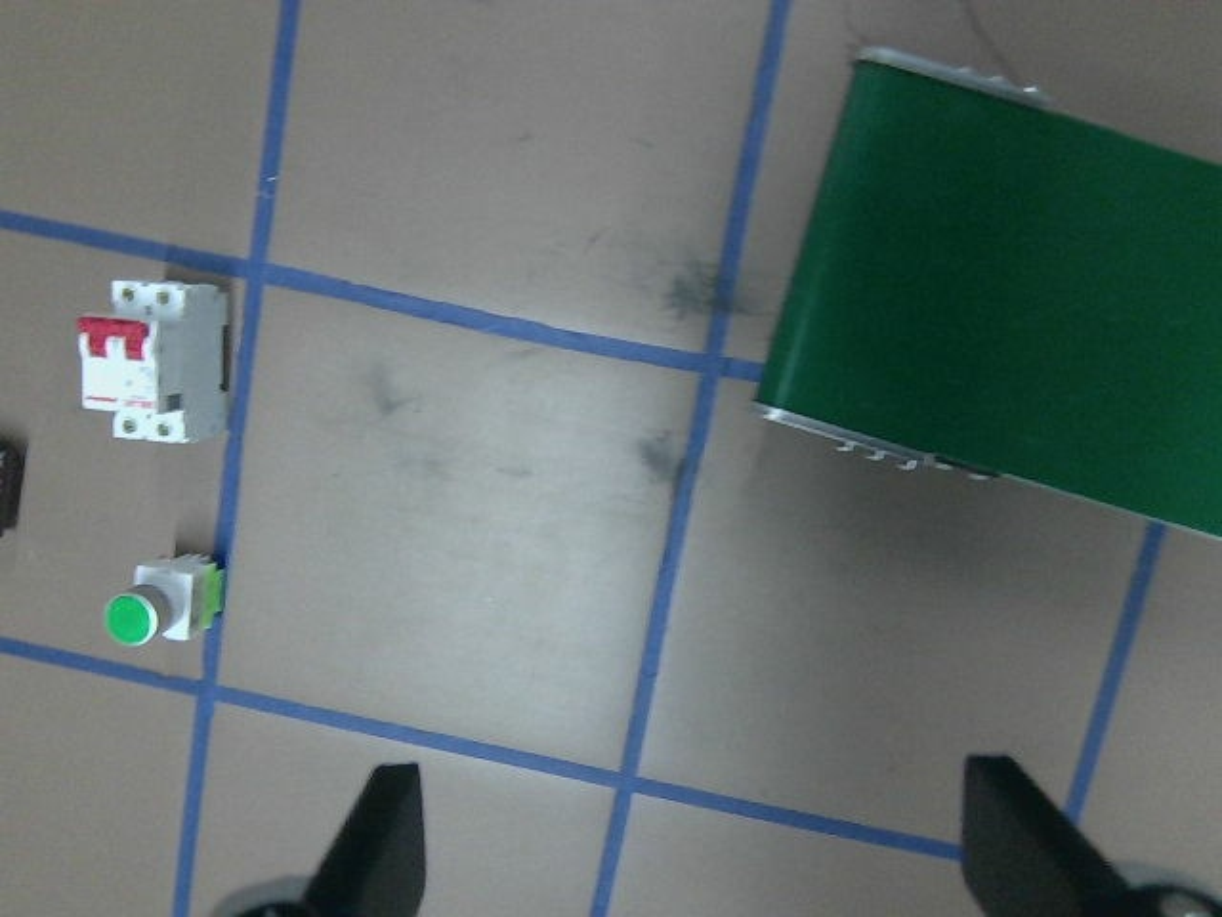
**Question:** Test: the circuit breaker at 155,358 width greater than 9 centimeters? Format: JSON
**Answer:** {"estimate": false}

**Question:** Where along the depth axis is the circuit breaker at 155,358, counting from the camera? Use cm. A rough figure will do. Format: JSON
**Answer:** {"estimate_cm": 41}

